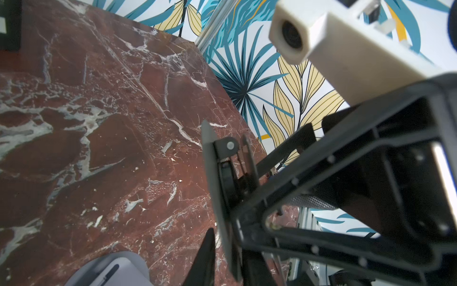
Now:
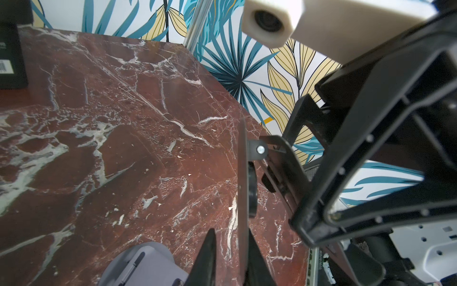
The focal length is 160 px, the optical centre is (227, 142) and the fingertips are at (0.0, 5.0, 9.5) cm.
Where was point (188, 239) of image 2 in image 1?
[168, 253]
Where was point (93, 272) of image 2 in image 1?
[54, 281]
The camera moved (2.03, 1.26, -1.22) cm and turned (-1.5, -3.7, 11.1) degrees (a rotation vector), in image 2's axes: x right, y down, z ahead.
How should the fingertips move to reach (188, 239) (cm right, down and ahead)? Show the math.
Same point in image 1: (168, 253)
Lens distortion: small
Without the rotation = (168, 253) rotated by (1.5, 3.7, -11.1) degrees = (201, 253)
Shift in y = 253 - 239 = 14 px
Pixels from centre = 253 - 142 = 111 px
Depth = (focal length * move down - pixels from centre * move ahead) / shift = (160 * 1.26 - 111 * (-1.22)) / 14 = (201.6 - (-135.42)) / 14 = 337.02 / 14 = 24.1 cm
Right of the camera ~ -5.9 cm
Down from the camera ~ 13.7 cm
Offset = (right, down, depth) - fingertips = (-5.9, 13.7, 24.1) - (0.0, 5.0, 9.5) = (-5.9, 8.7, 14.6) cm
Would closing now pinch that exact spot? no
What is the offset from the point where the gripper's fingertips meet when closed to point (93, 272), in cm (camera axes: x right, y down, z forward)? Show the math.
Same point in image 1: (54, 281)
Lens distortion: small
Without the rotation = (54, 281) rotated by (1.5, 3.7, -11.1) degrees = (105, 293)
Shift in y = 293 - 272 = 21 px
Pixels from centre = 293 - 142 = 151 px
Depth = (focal length * move down - pixels from centre * move ahead) / shift = (160 * 1.26 - 151 * (-1.22)) / 21 = (201.6 - (-184.22)) / 21 = 385.82 / 21 = 18.4 cm
Right of the camera ~ -15.5 cm
Down from the camera ~ 14.0 cm
Offset = (right, down, depth) - fingertips = (-15.5, 14.0, 18.4) - (0.0, 5.0, 9.5) = (-15.5, 9.0, 8.9) cm
Would closing now pinch that exact spot? no
